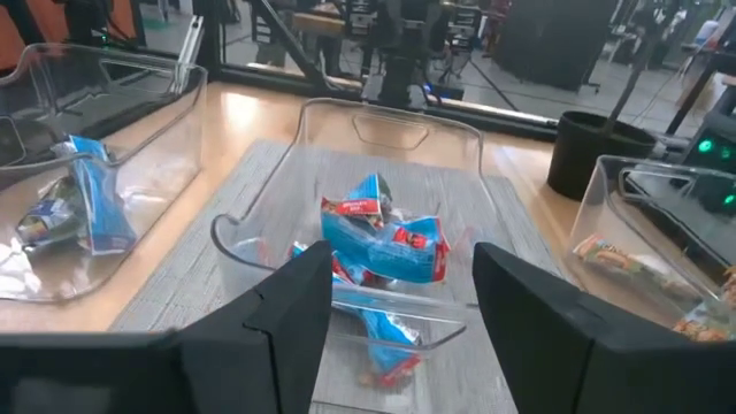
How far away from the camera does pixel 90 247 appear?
0.853 feet

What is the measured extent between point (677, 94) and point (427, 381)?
16.117 feet

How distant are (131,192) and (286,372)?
0.928 feet

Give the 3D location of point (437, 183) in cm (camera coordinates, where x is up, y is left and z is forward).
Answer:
(3.0, -9.4, 48.7)

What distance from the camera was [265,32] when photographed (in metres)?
0.707

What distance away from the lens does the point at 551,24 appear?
13.126 ft

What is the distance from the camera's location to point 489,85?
4.114 meters

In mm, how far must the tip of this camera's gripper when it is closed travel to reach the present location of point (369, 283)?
185

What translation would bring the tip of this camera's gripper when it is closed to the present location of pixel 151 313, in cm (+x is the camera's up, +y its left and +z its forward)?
(-5.0, 14.7, 12.5)

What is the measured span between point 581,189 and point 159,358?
1.861 ft

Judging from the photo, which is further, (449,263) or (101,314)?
(449,263)

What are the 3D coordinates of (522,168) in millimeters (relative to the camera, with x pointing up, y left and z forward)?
(59, -247, 583)

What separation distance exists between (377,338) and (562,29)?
4772 millimetres

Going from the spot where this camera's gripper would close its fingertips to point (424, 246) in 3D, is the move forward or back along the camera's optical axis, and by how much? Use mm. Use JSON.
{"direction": "forward", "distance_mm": 160}

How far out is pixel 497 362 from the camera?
246 mm

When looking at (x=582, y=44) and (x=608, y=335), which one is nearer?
(x=608, y=335)

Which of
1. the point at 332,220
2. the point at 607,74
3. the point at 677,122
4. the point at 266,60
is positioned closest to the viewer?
the point at 332,220

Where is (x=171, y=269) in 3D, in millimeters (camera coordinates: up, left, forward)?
(-47, 143, 272)

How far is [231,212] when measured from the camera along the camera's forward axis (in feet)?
1.158

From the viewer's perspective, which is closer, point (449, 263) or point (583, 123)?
point (449, 263)

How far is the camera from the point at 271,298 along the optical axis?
0.073 meters

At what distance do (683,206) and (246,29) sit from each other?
0.777 metres

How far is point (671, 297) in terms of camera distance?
318mm

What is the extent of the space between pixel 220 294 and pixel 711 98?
4.740 meters

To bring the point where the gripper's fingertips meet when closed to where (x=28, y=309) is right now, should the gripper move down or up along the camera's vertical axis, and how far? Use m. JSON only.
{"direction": "down", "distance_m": 0.044}

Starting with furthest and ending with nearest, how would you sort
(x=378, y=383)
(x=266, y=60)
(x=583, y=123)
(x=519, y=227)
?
(x=266, y=60), (x=583, y=123), (x=519, y=227), (x=378, y=383)

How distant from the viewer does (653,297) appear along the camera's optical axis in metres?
0.333
